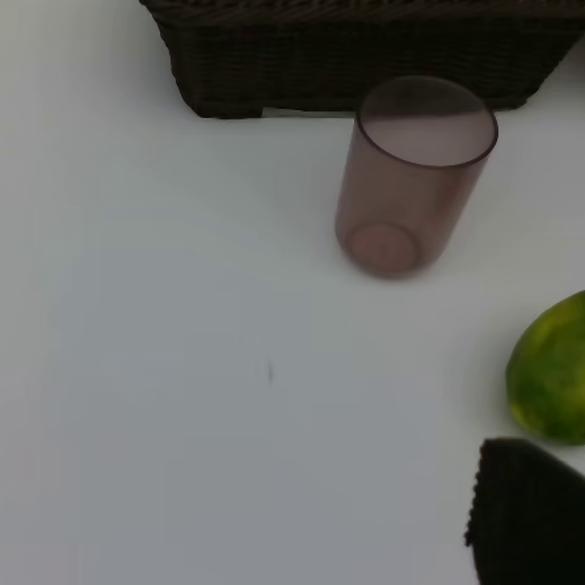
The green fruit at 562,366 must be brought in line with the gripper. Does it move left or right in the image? Left
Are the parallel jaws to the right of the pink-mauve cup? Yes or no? No
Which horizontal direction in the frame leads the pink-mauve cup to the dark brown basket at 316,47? Left
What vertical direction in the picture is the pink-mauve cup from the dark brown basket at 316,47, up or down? Down
